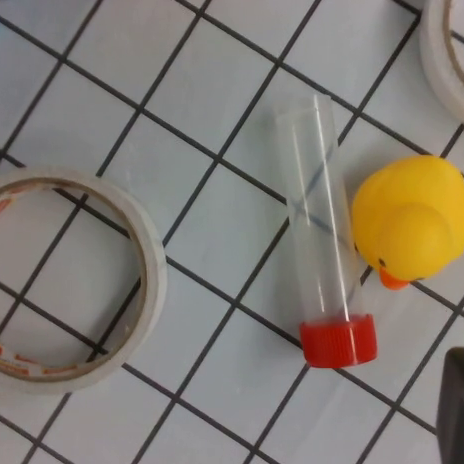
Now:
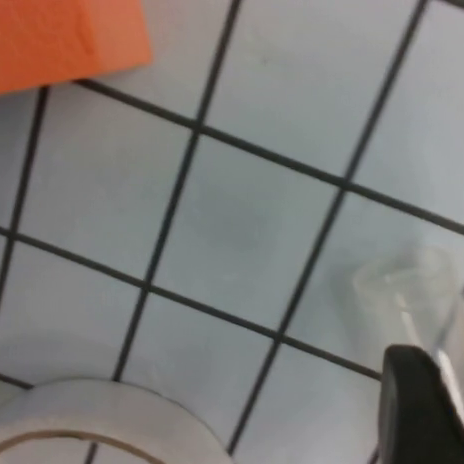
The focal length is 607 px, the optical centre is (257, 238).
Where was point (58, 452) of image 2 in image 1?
[37, 228]
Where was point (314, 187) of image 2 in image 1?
[259, 62]
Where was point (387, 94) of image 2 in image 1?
[310, 16]
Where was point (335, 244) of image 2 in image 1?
[265, 100]
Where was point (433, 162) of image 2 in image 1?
[330, 60]
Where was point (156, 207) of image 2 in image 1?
[159, 59]
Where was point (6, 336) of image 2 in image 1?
[30, 130]
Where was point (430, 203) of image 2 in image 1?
[325, 83]
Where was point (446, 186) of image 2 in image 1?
[335, 75]
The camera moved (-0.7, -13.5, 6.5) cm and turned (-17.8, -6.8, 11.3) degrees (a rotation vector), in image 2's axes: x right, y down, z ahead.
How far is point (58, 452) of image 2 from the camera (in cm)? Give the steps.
Same point in image 1: (37, 228)
Lens distortion: small
With the camera's turn undone = (37, 228) rotated by (17.8, 6.8, -11.3) degrees = (91, 75)
Disparity in y = 75 - 452 = -377 px
Pixels from centre = 75 - 238 = -163 px
Depth = (focal length * move down - pixels from centre * move ahead) / disparity = (607 * (-13.5) - (-163) * 6.5) / (-377) = (-8194.5 - (-1059.5)) / (-377) = -7135 / (-377) = 18.9 cm
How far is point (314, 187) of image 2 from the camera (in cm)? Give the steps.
Same point in image 1: (259, 62)
Lens distortion: small
With the camera's turn undone = (259, 62) rotated by (17.8, 6.8, -11.3) degrees = (277, -175)
Disparity in y = -175 - 187 = -362 px
Pixels from centre = -175 - 238 = -413 px
Depth = (focal length * move down - pixels from centre * move ahead) / disparity = (607 * (-13.5) - (-413) * 6.5) / (-362) = (-8194.5 - (-2684.5)) / (-362) = -5510 / (-362) = 15.2 cm
